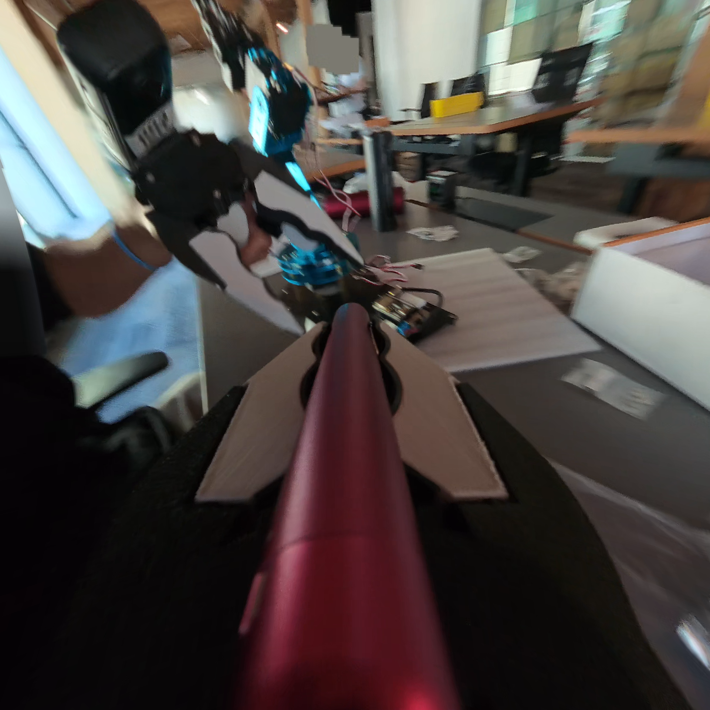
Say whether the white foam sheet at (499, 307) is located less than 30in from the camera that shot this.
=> yes
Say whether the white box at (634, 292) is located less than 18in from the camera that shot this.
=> yes
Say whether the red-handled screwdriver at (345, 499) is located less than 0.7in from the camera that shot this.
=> no
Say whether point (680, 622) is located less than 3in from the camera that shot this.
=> no
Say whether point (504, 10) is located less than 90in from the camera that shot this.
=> no
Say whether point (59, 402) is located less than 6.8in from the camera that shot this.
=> no
